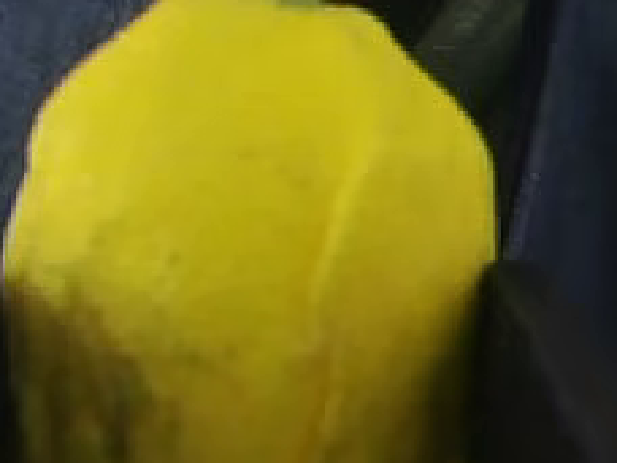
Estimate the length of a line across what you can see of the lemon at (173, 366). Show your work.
Real span ≈ 3.8 cm
Edge pixels: (9, 344), (465, 407)
Apparent span = √((465 - 9)² + (407 - 344)²) = 460 px
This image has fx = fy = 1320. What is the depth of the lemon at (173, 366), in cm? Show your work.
Depth = focal length × real span / apparent span = 1320 × 3.8 / 460 = 10.9 cm
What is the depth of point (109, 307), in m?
0.103
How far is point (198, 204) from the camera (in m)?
0.102
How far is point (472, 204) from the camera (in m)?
0.111
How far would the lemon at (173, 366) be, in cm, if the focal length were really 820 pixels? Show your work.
Depth = focal length × real span / apparent span = 820 × 3.8 / 460 = 6.8 cm
